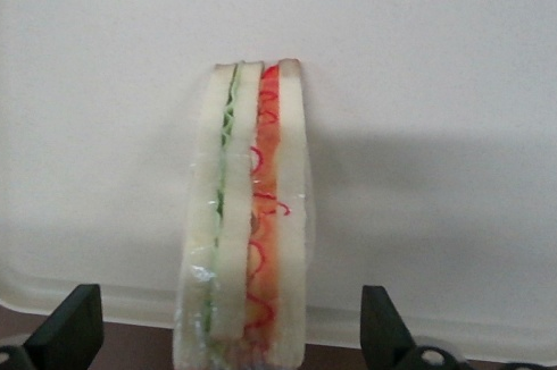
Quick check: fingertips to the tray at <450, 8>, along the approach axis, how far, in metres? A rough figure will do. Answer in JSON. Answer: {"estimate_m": 0.08}
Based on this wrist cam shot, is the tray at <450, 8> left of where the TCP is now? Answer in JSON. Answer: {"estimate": false}
